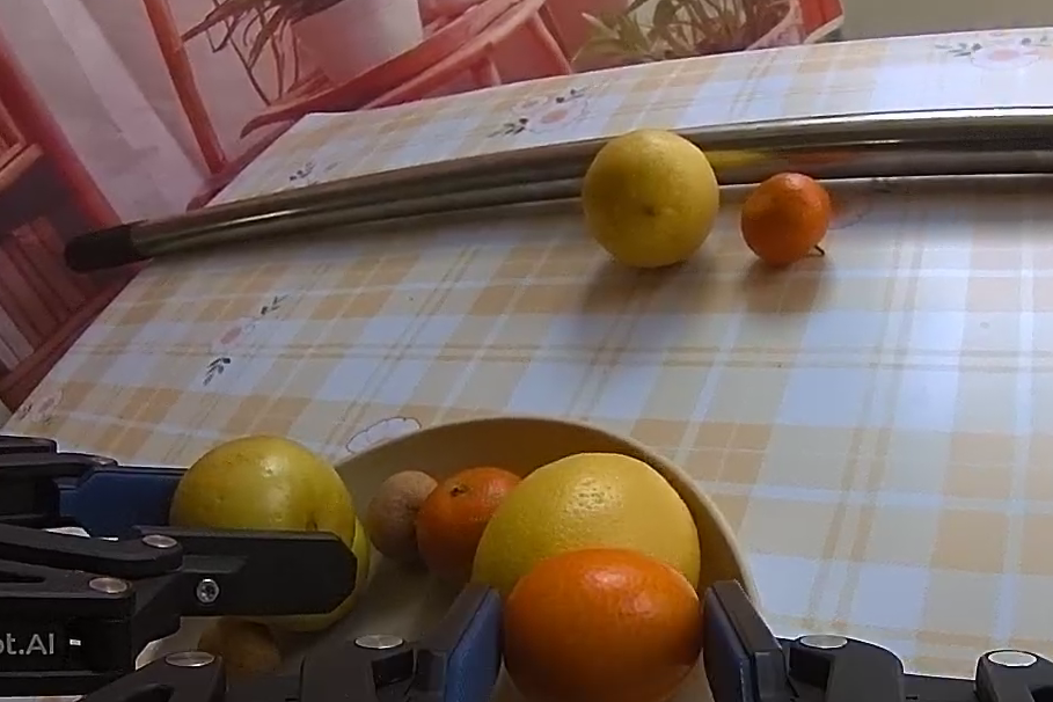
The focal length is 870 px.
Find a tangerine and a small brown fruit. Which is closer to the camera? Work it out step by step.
Tangerine: pixel (785, 217), depth ~ 31.2 cm
Small brown fruit: pixel (400, 511), depth ~ 26.3 cm
Compare the depths: 26.3 < 31.2
Closer: small brown fruit
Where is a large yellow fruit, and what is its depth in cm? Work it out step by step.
Position in the image: (585, 518)
Endpoints: (483, 530), (689, 512)
Apparent span = sqrt((689 - 483)**2 + (530 - 512)**2) = 207 px
True span ~ 5.1 cm
Depth = focal length * true span / apparent span = 870 * 5.1 / 207 = 21.4 cm
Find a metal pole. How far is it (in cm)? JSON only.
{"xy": [1046, 147], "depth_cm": 30.0}
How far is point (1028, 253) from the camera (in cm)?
28.7
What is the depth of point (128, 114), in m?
0.705
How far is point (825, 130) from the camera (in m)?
0.342
